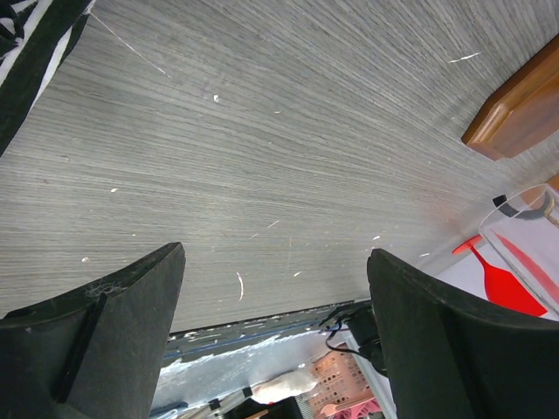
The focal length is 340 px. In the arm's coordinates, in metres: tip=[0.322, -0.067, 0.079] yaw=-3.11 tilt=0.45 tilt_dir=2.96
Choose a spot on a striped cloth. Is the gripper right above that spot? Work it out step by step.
Striped cloth: pixel (39, 30)
Where the gripper would land: (220, 145)
Error right in the picture ≈ -0.050 m
Error up in the picture ≈ 0.079 m
Picture right, in the arm's axes = (cos(yaw), sin(yaw)) = (cos(-3.11), sin(-3.11)) = (-1.000, -0.032)
Picture up, in the arm's axes = (-sin(yaw), cos(yaw)) = (0.032, -1.000)
Move = error right × picture right + error up × picture up = -0.050 × (-1.000, -0.032) + 0.079 × (0.032, -1.000) = (0.053, -0.077) m
Goal = tip + move = (0.322, -0.067) + (0.053, -0.077) = (0.375, -0.144) m
Distance to move = √(0.053² + (-0.077)²) = 0.093 m
Lined up (within 0.02 m)? 0.093 ≥ 0.02, so no
